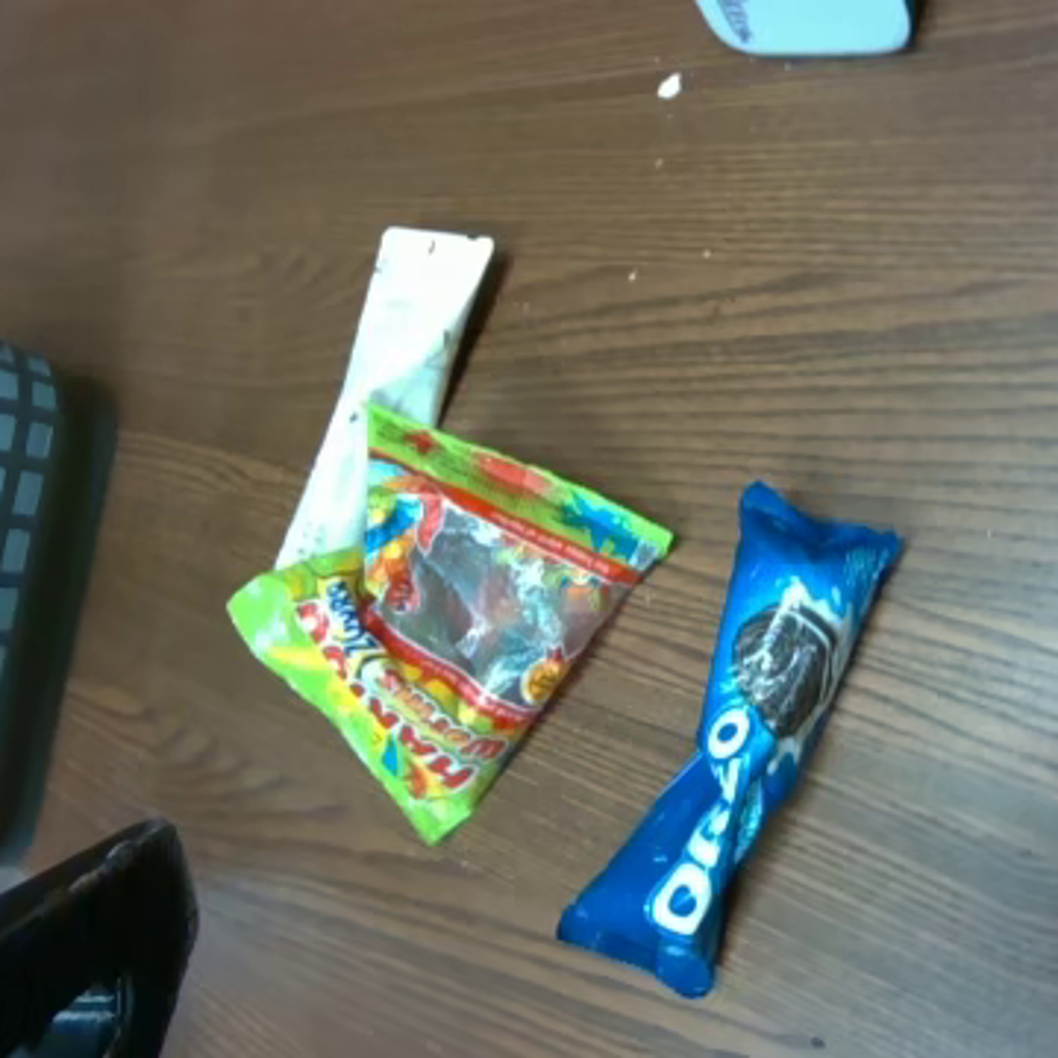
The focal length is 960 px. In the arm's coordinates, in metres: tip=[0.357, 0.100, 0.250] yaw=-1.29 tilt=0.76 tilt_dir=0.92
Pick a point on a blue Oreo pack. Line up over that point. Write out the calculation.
Blue Oreo pack: at (645, 912)
Going straight down, the gripper lands at: (1037, 735)
Error right in the image: about -0.127 m
Error up in the image: about -0.063 m
Image right, in the arm's axes = (cos(yaw), sin(yaw)) = (cos(-1.29), sin(-1.29)) = (0.277, -0.961)
Image up, in the arm's axes = (-sin(yaw), cos(yaw)) = (0.961, 0.277)
Move = error right * image right + error up * image up = -0.127 * (0.277, -0.961) + (-0.063) * (0.961, 0.277) = (-0.096, 0.105) m
Goal = tip + move = (0.357, 0.100) + (-0.096, 0.105) = (0.261, 0.205) m
Length of the move = sqrt((-0.096)^2 + 0.105^2) = 0.142 m
Lined up before the move (within 0.02 m)? 0.142 >= 0.02, so no
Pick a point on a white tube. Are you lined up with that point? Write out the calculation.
White tube: at (430, 265)
Going straight down, the gripper lands at: (1037, 735)
Error right in the image: about -0.271 m
Error up in the image: about 0.222 m
Image right, in the arm's axes = (cos(yaw), sin(yaw)) = (cos(-1.29), sin(-1.29)) = (0.277, -0.961)
Image up, in the arm's axes = (-sin(yaw), cos(yaw)) = (0.961, 0.277)
Move = error right * image right + error up * image up = -0.271 * (0.277, -0.961) + 0.222 * (0.961, 0.277) = (0.138, 0.322) m
Goal = tip + move = (0.357, 0.100) + (0.138, 0.322) = (0.495, 0.422) m
Length of the move = sqrt(0.138^2 + 0.322^2) = 0.350 m
Lined up (within 0.02 m)? 0.350 >= 0.02, so no
